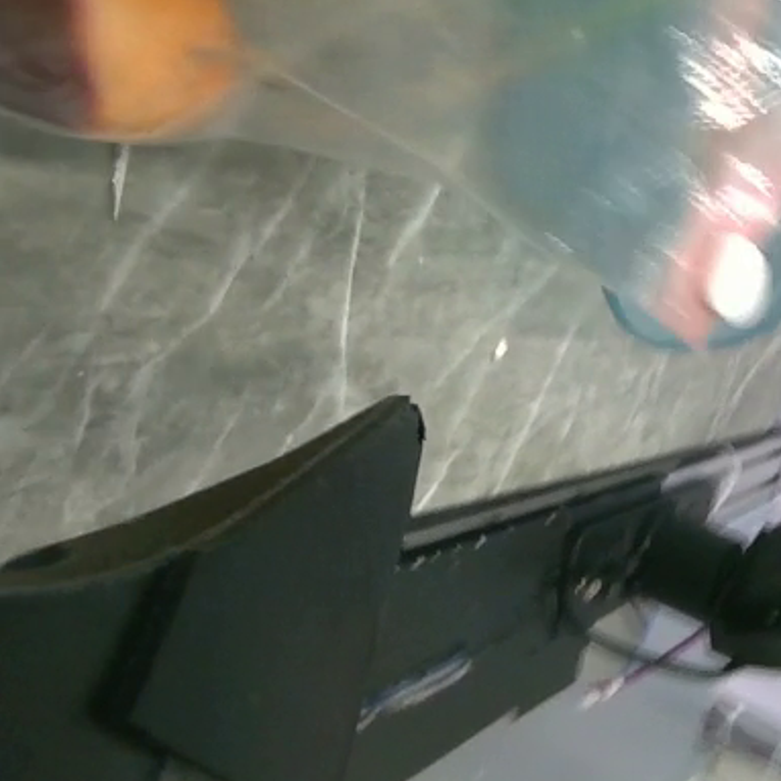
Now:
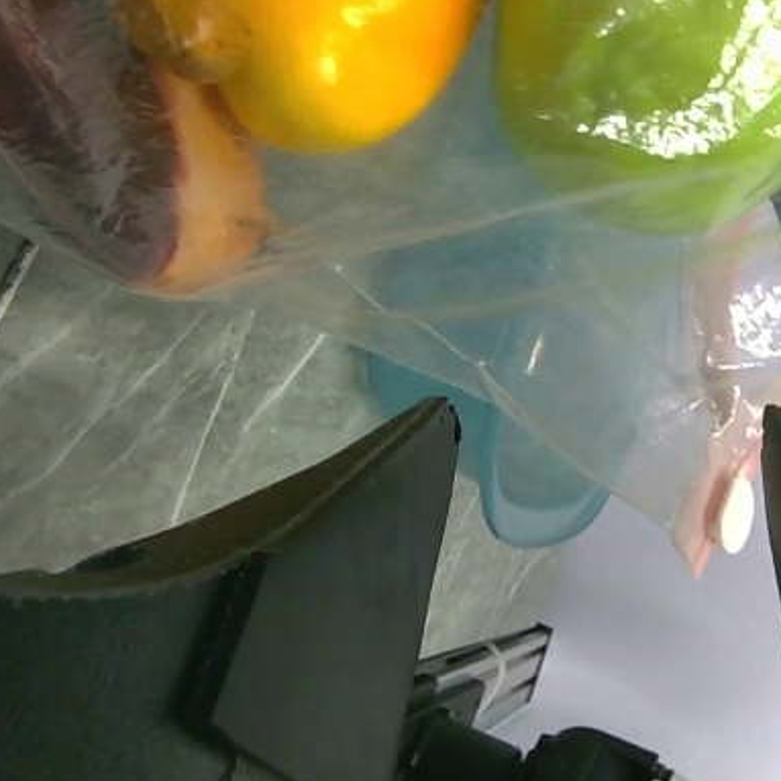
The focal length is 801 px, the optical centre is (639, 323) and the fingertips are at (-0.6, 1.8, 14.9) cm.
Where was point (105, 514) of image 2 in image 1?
[275, 344]
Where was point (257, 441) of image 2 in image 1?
[408, 271]
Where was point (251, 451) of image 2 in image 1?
[404, 281]
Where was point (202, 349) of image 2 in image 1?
[325, 192]
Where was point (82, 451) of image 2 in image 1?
[237, 292]
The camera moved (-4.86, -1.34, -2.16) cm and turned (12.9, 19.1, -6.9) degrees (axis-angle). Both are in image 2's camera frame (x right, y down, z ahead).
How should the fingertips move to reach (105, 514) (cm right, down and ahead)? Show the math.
Match in image 1: (275, 344)
Lens distortion: small
Corrected for the turn = (275, 344) rotated by (-12.9, -19.1, 6.9) degrees = (-154, 483)
Parallax in x = -154 − 105 = -259 px
Pixels from centre = -154 − 639 = -793 px
Depth = (focal length × move right − pixels from centre × move ahead) ÷ parallax = (801 × (-4.86) − (-793) × (-2.16)) ÷ (-259) = (-3892.86 − 1712.88) ÷ (-259) = -5605.74 ÷ (-259) = 21.6 cm
Right of the camera ≈ -14.6 cm
Down from the camera ≈ 5.2 cm
From the fingertips = (right, down, depth) − fingertips = (-14.6, 5.2, 21.6) − (-0.6, 1.8, 14.9) = (-14.0, 3.4, 6.7) cm
Between the fingers? no
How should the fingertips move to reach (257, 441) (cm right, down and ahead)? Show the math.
Match in image 1: (408, 271)
Lens distortion: small
Corrected for the turn = (408, 271) rotated by (-12.9, -19.1, 6.9) degrees = (69, 410)
Parallax in x = 69 − 257 = -188 px
Pixels from centre = 69 − 639 = -570 px
Depth = (focal length × move right − pixels from centre × move ahead) ÷ parallax = (801 × (-4.86) − (-570) × (-2.16)) ÷ (-188) = (-3892.86 − 1231.2) ÷ (-188) = -5124.06 ÷ (-188) = 27.3 cm
Right of the camera = (x − centre x) × depth ÷ focal length = (257 − 639) × 27.3 ÷ 801 = -13.0 cm
Down from the camera = (y − centre y) × depth ÷ focal length = (441 − 323) × 27.3 ÷ 801 = 4.0 cm
From the fingertips = (right, down, depth) − fingertips = (-13.0, 4.0, 27.3) − (-0.6, 1.8, 14.9) = (-12.4, 2.2, 12.4) cm
Between the fingers? no
